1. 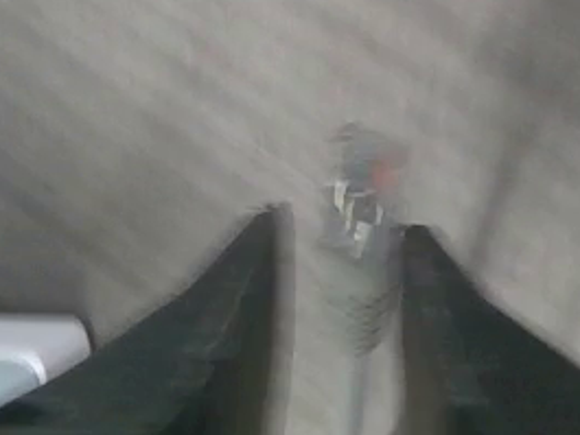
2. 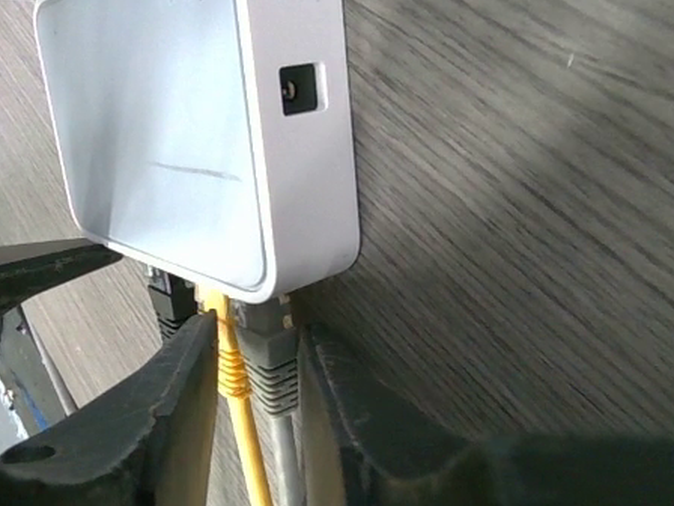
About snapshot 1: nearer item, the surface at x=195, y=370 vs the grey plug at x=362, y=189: The surface at x=195, y=370
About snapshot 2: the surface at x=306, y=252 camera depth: 0.123 m
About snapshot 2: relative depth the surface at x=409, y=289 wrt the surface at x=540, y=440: 0.091 m
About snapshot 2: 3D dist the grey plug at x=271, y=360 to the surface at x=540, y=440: 0.113 m
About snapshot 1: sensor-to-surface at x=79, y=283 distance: 0.295 m
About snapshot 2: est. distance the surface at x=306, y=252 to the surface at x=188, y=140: 0.033 m
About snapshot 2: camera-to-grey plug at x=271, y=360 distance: 0.145 m
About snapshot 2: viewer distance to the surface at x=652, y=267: 0.092 m
